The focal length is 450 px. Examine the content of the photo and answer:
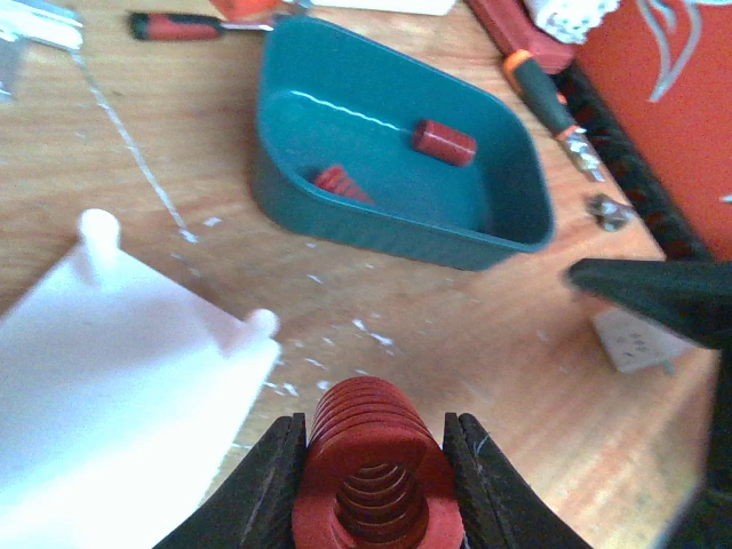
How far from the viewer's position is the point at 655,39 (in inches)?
23.15

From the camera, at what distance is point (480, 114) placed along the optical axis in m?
0.408

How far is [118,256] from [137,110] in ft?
0.394

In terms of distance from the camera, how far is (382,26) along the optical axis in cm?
48.1

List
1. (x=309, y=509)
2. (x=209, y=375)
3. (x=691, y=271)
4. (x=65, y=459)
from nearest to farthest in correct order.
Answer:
(x=309, y=509)
(x=691, y=271)
(x=65, y=459)
(x=209, y=375)

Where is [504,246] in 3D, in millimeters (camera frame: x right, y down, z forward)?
(93, -24, 317)

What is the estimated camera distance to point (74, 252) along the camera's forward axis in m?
0.229

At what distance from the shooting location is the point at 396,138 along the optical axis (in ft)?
1.333

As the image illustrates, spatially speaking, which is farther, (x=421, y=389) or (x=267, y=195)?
(x=421, y=389)

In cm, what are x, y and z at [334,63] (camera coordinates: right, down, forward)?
(-3.1, -17.2, 35.2)

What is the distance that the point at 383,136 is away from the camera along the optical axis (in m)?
0.400

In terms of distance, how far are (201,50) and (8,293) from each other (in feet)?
0.753

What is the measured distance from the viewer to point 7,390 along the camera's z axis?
0.634 feet

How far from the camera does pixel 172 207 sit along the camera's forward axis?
0.920ft

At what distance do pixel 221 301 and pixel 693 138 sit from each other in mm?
639

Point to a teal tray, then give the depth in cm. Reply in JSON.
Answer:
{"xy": [378, 229], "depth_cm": 29.7}

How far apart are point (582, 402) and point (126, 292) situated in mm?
358

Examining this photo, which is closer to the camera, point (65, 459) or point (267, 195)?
point (65, 459)
